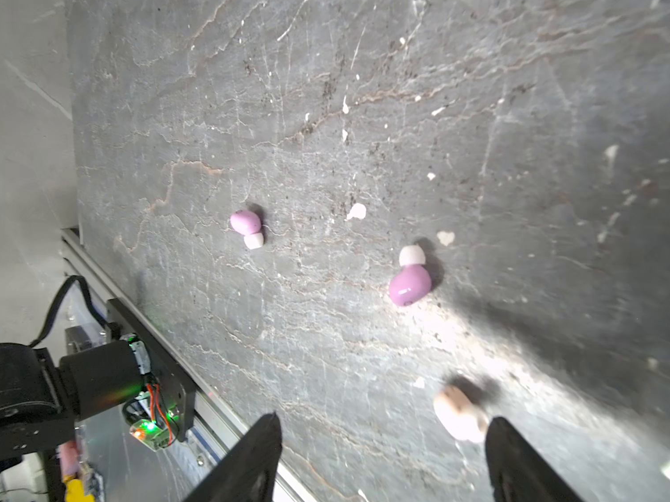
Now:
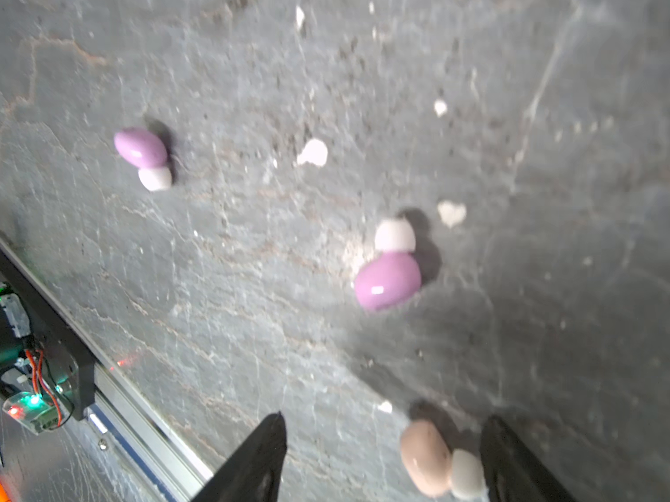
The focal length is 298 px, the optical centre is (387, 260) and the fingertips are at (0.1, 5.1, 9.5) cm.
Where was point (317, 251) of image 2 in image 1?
[363, 275]
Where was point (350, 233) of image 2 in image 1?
[384, 259]
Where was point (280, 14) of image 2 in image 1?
[333, 134]
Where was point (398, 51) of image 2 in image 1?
[403, 147]
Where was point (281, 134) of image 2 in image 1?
[336, 202]
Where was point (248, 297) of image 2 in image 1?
[317, 315]
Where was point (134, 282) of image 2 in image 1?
[232, 318]
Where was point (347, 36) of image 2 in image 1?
[373, 142]
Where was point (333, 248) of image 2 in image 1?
[373, 271]
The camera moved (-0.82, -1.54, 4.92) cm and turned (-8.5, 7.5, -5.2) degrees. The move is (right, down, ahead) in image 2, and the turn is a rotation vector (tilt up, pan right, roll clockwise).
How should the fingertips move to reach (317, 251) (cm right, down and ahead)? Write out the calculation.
Same point in image 1: (363, 275)
Lens distortion: small
With the camera's turn undone = (363, 275) rotated by (8.5, -7.5, 5.2) degrees = (324, 226)
Disparity in y = 226 - 251 = -25 px
Pixels from centre = 226 - 260 = -34 px
Depth = (focal length * move down - pixels from centre * move ahead) / disparity = (298 * (-1.54) - (-34) * 4.92) / (-25) = (-458.92 - (-167.28)) / (-25) = -291.64 / (-25) = 11.7 cm
Right of the camera = (x - centre x) * depth / focal length = (317 - 387) * 11.7 / 298 = -2.7 cm
Down from the camera = (y - centre y) * depth / focal length = (251 - 260) * 11.7 / 298 = -0.4 cm
From the fingertips = (right, down, depth) - fingertips = (-2.7, -0.4, 11.7) - (0.1, 5.1, 9.5) = (-2.8, -5.5, 2.2) cm
Would the fingertips close on that exact spot? no
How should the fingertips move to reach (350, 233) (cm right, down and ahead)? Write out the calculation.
Same point in image 1: (384, 259)
Lens distortion: small
With the camera's turn undone = (384, 259) rotated by (8.5, -7.5, 5.2) degrees = (347, 212)
Disparity in y = 212 - 233 = -21 px
Pixels from centre = 212 - 260 = -48 px
Depth = (focal length * move down - pixels from centre * move ahead) / disparity = (298 * (-1.54) - (-48) * 4.92) / (-21) = (-458.92 - (-236.16)) / (-21) = -222.76 / (-21) = 10.6 cm
Right of the camera = (x - centre x) * depth / focal length = (350 - 387) * 10.6 / 298 = -1.3 cm
Down from the camera = (y - centre y) * depth / focal length = (233 - 260) * 10.6 / 298 = -1.0 cm
From the fingertips = (right, down, depth) - fingertips = (-1.3, -1.0, 10.6) - (0.1, 5.1, 9.5) = (-1.4, -6.1, 1.1) cm
Would the fingertips close on that exact spot? no
